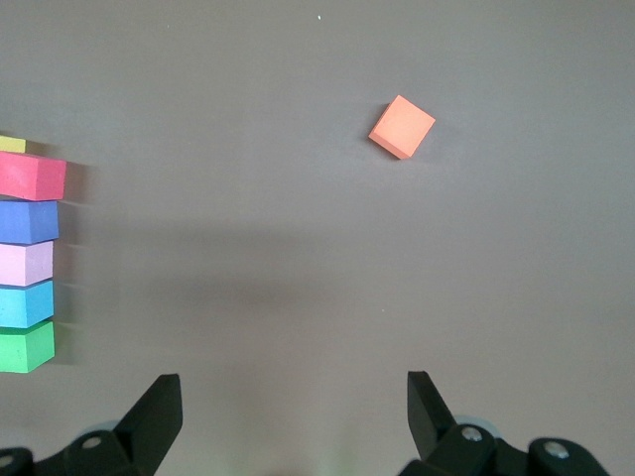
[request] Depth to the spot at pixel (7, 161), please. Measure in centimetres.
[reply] 52.9 cm
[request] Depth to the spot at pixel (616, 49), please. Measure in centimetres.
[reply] 55.4 cm
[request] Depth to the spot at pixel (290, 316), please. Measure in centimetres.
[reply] 62.2 cm
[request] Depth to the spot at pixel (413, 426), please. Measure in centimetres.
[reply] 14.3 cm
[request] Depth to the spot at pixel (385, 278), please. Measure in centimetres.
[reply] 61.0 cm
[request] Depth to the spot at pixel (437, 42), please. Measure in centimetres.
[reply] 55.6 cm
